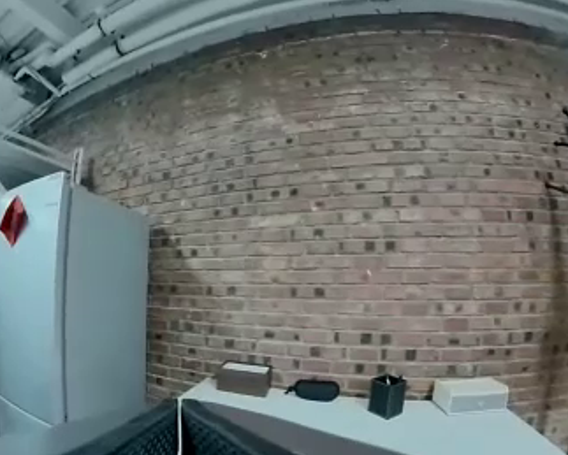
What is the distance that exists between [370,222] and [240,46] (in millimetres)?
1156

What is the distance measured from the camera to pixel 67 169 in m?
1.228

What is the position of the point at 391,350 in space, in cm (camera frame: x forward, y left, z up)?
(100.5, -43.9, -45.1)

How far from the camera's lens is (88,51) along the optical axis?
1214 millimetres

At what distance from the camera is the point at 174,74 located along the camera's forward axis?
1413 millimetres

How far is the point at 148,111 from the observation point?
1.377 m

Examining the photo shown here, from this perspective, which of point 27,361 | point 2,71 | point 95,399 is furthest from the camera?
point 2,71

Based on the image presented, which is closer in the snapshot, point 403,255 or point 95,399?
point 95,399

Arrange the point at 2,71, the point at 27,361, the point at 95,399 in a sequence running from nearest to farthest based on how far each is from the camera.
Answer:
the point at 27,361 → the point at 95,399 → the point at 2,71

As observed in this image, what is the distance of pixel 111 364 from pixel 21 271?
19.51 inches

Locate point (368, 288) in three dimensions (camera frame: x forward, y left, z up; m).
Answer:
(1.065, -0.334, -0.228)

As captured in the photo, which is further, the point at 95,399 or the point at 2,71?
the point at 2,71

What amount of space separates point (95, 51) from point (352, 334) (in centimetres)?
201.4

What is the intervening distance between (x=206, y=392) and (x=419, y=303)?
0.889 meters

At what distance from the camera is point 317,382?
93.1cm

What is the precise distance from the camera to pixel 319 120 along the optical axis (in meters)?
1.239

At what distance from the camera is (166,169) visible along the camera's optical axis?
1.274 meters

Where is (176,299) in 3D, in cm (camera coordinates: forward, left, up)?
(112.2, 48.1, -33.2)

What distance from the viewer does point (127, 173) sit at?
1.303 meters

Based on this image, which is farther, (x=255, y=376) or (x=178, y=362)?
(x=178, y=362)

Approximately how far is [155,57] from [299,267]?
1537 millimetres

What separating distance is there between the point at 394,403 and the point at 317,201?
79.1cm

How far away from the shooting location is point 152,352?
3.528 ft
